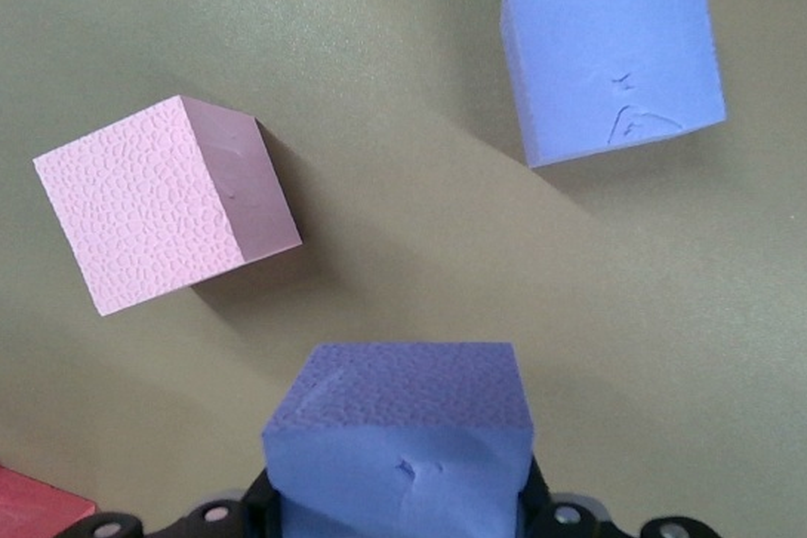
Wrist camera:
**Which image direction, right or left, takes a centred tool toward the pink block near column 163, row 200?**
left

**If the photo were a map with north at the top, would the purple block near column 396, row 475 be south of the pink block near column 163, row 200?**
yes

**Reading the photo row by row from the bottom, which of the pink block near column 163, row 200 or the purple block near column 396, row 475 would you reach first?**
the purple block

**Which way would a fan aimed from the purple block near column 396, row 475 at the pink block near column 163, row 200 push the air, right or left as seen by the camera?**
left

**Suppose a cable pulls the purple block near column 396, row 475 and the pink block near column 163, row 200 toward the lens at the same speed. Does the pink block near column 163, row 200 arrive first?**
no

